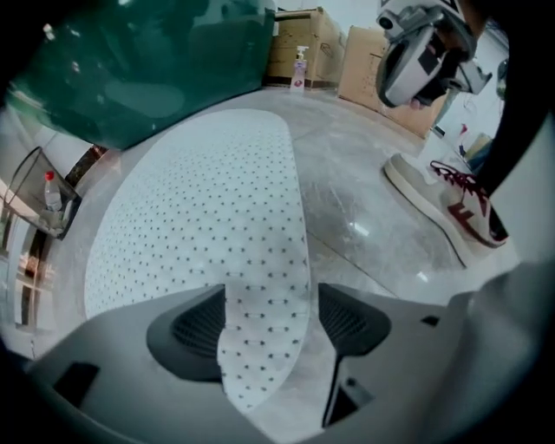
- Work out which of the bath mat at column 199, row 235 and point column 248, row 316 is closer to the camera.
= point column 248, row 316
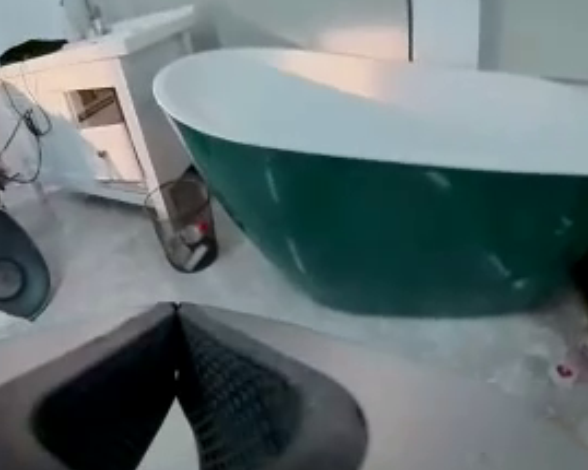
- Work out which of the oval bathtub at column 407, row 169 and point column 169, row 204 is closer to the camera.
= oval bathtub at column 407, row 169
